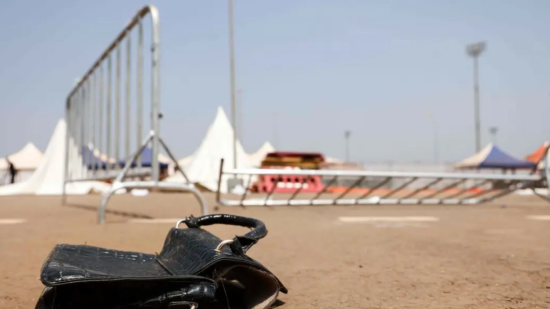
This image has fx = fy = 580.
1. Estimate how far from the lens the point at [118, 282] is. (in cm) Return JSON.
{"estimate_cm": 152.2}
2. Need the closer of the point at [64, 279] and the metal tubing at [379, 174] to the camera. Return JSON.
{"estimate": "point at [64, 279]"}
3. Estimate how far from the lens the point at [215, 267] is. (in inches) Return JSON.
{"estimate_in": 61.6}
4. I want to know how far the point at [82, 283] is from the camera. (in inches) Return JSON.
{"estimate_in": 59.0}
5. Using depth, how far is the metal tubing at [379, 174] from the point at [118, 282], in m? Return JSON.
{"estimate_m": 2.494}
